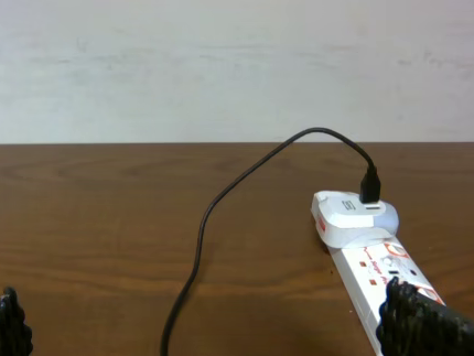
The lateral offset of the white adapter at 357,226 from the gripper fingertips is 0.142 m to the right.
The along-axis distance from the fingertips to the white adapter at 357,226 works out to 0.207 m.
